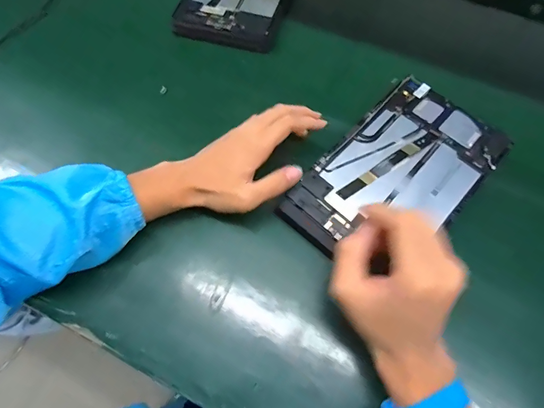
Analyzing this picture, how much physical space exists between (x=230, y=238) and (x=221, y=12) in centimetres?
35.0

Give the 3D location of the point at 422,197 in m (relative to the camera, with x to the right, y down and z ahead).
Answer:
(0.165, -0.009, 0.410)

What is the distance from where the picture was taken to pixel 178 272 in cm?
39.6

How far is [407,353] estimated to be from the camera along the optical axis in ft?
1.017

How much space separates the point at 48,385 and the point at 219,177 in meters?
0.981

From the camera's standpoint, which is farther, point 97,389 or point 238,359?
point 97,389

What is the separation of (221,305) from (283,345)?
74 mm

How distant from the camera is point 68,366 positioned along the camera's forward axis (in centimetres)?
104.9

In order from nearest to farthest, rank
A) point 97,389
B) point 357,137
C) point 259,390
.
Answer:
1. point 259,390
2. point 357,137
3. point 97,389

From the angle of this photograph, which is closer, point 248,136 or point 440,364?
point 440,364

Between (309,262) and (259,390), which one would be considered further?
(309,262)

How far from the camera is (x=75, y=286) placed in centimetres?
39.4

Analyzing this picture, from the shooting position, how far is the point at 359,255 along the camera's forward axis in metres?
0.308

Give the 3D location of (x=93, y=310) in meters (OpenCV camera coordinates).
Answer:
(-0.184, 0.108, 0.388)

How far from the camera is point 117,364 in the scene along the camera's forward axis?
1.087 meters

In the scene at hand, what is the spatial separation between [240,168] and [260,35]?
0.260 meters

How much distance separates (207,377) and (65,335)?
88.8 centimetres

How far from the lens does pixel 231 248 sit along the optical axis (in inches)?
16.06

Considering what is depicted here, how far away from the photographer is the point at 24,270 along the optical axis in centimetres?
34.3

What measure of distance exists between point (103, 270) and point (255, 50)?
1.222ft

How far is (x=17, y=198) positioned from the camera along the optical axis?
1.111 feet

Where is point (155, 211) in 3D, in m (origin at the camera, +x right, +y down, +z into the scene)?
(-0.122, 0.007, 0.387)

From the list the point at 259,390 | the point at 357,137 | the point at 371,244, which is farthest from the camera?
the point at 357,137
